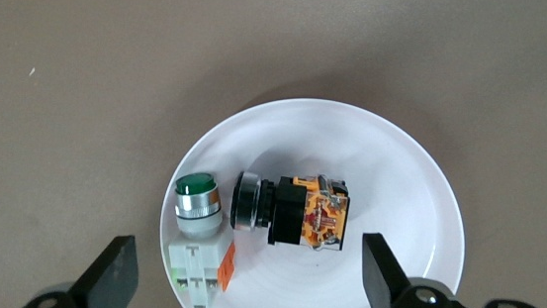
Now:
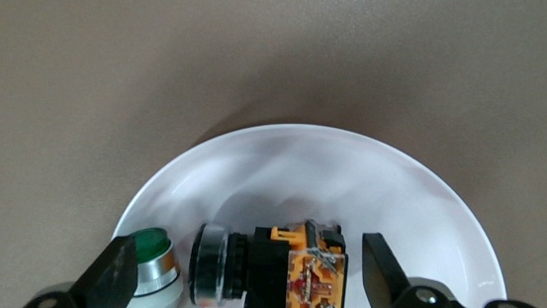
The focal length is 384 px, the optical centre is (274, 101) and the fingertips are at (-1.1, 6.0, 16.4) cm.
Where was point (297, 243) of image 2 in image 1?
[312, 188]
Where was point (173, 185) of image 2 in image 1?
[219, 142]
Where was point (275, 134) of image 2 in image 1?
[299, 106]
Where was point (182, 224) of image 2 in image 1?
[224, 171]
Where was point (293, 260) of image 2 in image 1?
[309, 198]
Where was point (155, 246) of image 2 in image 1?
[205, 184]
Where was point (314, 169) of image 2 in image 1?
[328, 136]
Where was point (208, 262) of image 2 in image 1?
[247, 196]
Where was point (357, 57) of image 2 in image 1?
[367, 54]
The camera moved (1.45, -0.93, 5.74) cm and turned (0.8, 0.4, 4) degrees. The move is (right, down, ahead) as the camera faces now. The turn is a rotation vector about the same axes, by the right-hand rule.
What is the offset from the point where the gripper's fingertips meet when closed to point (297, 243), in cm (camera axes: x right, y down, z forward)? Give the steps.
In image 1: (312, 188)
Lens distortion: small
Corrected for the turn = (312, 188) rotated by (-0.8, -0.4, -4) degrees = (316, 191)
Parallax in y = 191 − 243 = -52 px
Pixels from centre = 191 − 101 = 90 px
Depth = (focal length × move down − pixels from centre × move ahead) ÷ parallax = (384 × (-0.93) − 90 × 5.74) ÷ (-52) = (-357.12 − 516.6) ÷ (-52) = -873.72 ÷ (-52) = 16.8 cm
Right of the camera = (x − centre x) × depth ÷ focal length = (297 − 274) × 16.8 ÷ 384 = 1.0 cm
Down from the camera = (y − centre y) × depth ÷ focal length = (243 − 101) × 16.8 ÷ 384 = 6.2 cm
Offset = (right, down, depth) − fingertips = (1.0, 6.2, 16.8) − (-1.1, 6.0, 16.4) = (2.1, 0.2, 0.4) cm
Between the fingers? maybe
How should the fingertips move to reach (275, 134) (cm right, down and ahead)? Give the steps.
In image 1: (299, 106)
Lens distortion: small
Corrected for the turn = (299, 106) rotated by (-0.8, -0.4, -4) degrees = (297, 110)
Parallax in y = 110 − 134 = -24 px
Pixels from centre = 110 − 101 = 9 px
Depth = (focal length × move down − pixels from centre × move ahead) ÷ parallax = (384 × (-0.93) − 9 × 5.74) ÷ (-24) = (-357.12 − 51.66) ÷ (-24) = -408.78 ÷ (-24) = 17.0 cm
Right of the camera = (x − centre x) × depth ÷ focal length = (275 − 274) × 17.0 ÷ 384 = 0.0 cm
Down from the camera = (y − centre y) × depth ÷ focal length = (134 − 101) × 17.0 ÷ 384 = 1.5 cm
Offset = (right, down, depth) − fingertips = (0.0, 1.5, 17.0) − (-1.1, 6.0, 16.4) = (1.1, -4.5, 0.6) cm
Between the fingers? no
